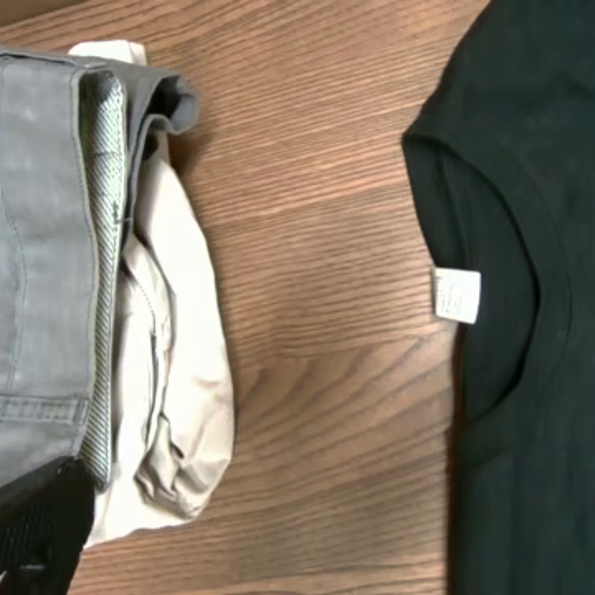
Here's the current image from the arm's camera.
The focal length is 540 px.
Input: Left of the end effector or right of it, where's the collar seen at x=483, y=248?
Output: Right.
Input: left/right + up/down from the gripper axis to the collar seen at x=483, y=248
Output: Right: 0.075 m and down: 0.035 m.
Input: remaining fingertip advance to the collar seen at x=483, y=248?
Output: Around 0.213 m.
